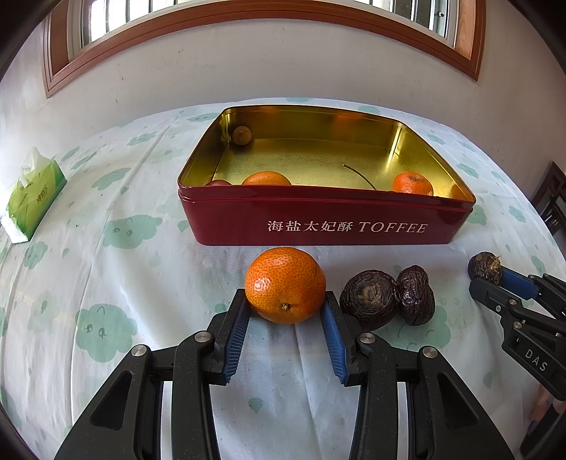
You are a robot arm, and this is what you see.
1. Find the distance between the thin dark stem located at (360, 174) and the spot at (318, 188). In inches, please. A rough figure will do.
about 5 inches
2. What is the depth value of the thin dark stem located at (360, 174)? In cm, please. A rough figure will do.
about 22 centimetres
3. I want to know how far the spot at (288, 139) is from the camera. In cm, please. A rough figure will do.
about 26 centimetres
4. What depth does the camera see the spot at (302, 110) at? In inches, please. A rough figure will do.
about 9 inches
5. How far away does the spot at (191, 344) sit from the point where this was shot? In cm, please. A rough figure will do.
about 7 centimetres
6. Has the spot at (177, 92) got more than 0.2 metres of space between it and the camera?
yep
